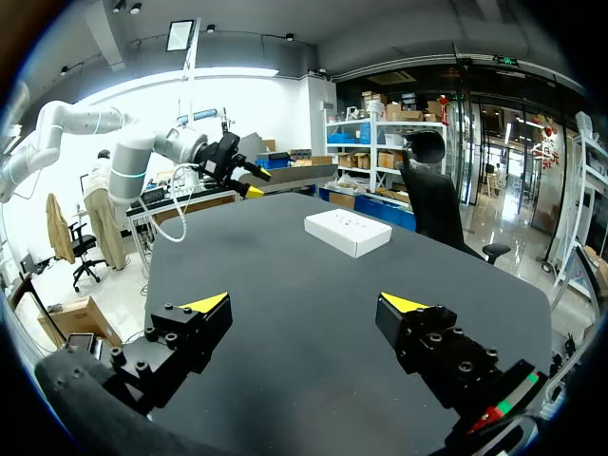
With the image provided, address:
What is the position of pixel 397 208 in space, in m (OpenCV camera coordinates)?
(1.162, -0.253, 2.352)

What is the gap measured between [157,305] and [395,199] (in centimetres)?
281.0

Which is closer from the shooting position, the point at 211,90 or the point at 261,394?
the point at 261,394

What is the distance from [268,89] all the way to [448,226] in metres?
3.816

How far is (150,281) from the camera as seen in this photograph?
332 millimetres

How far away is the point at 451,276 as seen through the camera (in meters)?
0.327

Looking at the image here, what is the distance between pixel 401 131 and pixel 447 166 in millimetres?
915

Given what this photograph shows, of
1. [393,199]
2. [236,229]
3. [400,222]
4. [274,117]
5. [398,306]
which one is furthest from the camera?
[274,117]

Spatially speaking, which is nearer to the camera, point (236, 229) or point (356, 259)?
point (356, 259)

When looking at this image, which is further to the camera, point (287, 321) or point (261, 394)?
point (287, 321)

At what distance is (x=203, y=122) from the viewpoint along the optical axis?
8.670ft

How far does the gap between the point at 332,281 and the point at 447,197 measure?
0.635 meters

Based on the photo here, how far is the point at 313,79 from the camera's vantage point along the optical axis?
318.2 centimetres

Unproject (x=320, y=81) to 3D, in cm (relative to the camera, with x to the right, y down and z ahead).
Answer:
(29.5, -300.9, 327.9)

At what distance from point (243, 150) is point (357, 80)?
9.653ft

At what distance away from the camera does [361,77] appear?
10.708 ft

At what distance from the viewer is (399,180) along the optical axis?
3039 mm

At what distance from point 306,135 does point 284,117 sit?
577 millimetres

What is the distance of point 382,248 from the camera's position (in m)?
0.464

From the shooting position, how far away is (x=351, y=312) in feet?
0.922

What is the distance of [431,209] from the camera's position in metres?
0.802

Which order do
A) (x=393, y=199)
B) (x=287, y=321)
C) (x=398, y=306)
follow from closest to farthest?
1. (x=398, y=306)
2. (x=287, y=321)
3. (x=393, y=199)

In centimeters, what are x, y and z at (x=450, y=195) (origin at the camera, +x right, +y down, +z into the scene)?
(56.7, -13.0, 62.8)
